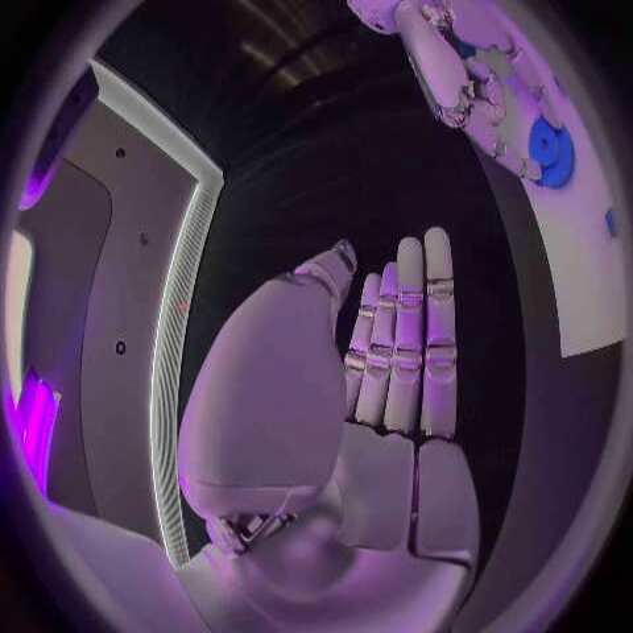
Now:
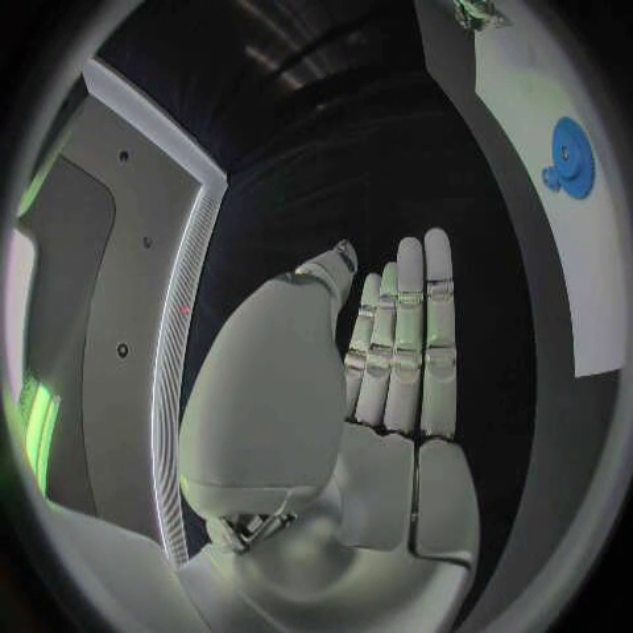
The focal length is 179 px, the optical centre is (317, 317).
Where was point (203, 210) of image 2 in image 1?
[200, 207]
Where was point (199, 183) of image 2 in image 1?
[196, 180]
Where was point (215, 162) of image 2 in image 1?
[212, 159]
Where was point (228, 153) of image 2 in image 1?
[225, 150]
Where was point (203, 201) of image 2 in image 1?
[200, 198]
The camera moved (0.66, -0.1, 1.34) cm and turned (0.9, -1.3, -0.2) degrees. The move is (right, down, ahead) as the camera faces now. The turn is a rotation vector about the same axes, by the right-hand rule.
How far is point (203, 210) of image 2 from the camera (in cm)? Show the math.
In image 1: (200, 207)
Lens distortion: too large to triangulate
Depth by eye ≈ 124.6 cm
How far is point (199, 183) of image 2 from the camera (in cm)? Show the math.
In image 1: (196, 180)
Lens distortion: too large to triangulate
Depth by eye ≈ 121.7 cm
